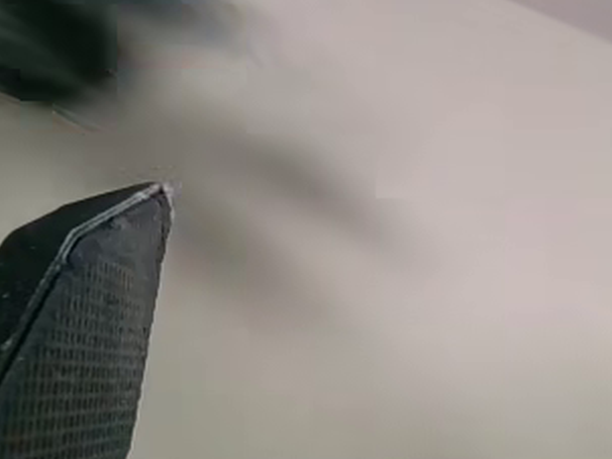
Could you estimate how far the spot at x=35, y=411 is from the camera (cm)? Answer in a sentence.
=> The camera sees the spot at x=35, y=411 at a depth of 6.8 cm.
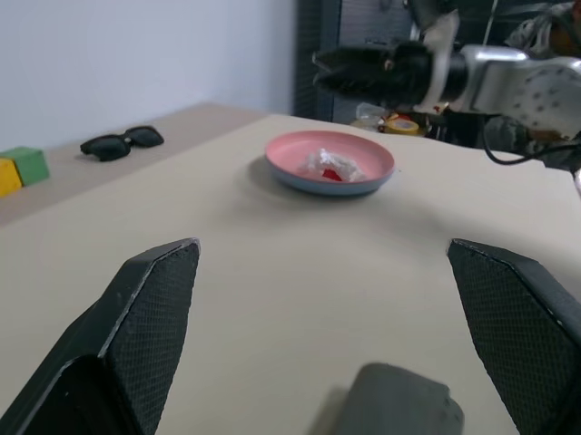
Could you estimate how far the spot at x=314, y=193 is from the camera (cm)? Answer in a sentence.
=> The camera sees the spot at x=314, y=193 at a depth of 47.0 cm.
